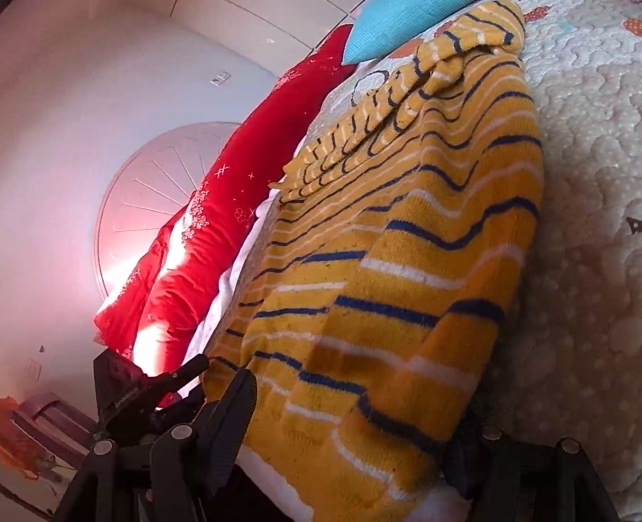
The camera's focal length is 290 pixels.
- depth offset the red pillow at <205, 236> relative to the surface at <357, 241> (centimetres): 45
- the surface at <212, 274> depth from viewpoint (centimetres): 62
- real distance the red pillow at <205, 236> to the surface at <385, 118> (centimetres): 48
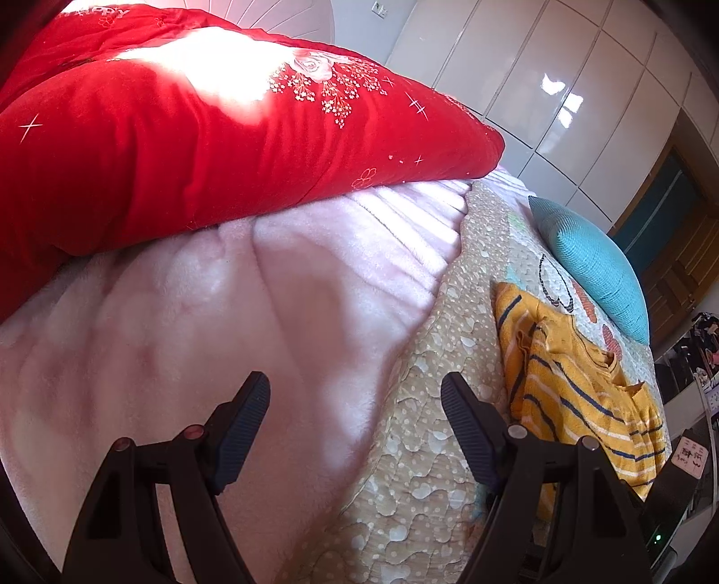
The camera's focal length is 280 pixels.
- depth offset the surface at <478, 225> relative to the pink blanket at <202, 314> (centimetres): 25
- the red quilt at <180, 135> depth from viewpoint (centimetres): 12
- real distance the red quilt at <180, 135> to the pink blanket at <202, 314> (centimetres): 12
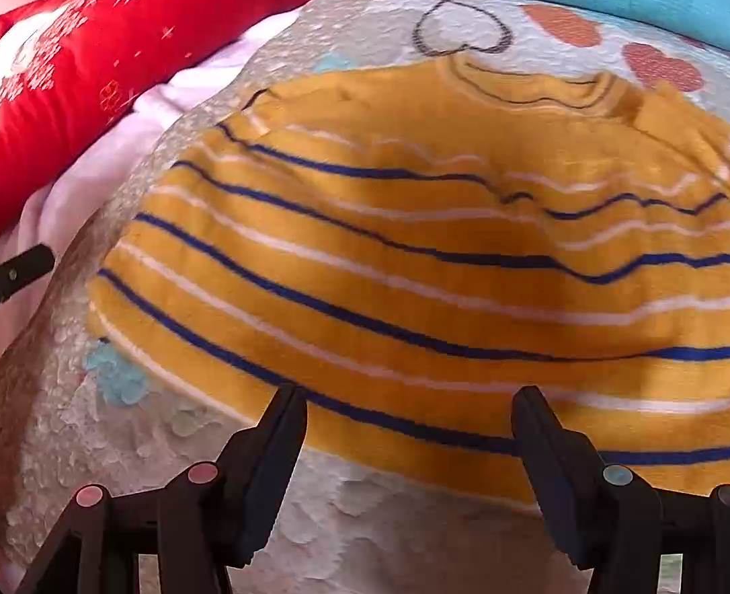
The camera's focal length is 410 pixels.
- the sweater at <469, 251> depth from viewpoint (centimetres): 17
- real distance the bed at <415, 561> to the sweater at <469, 251> (centimetres): 13
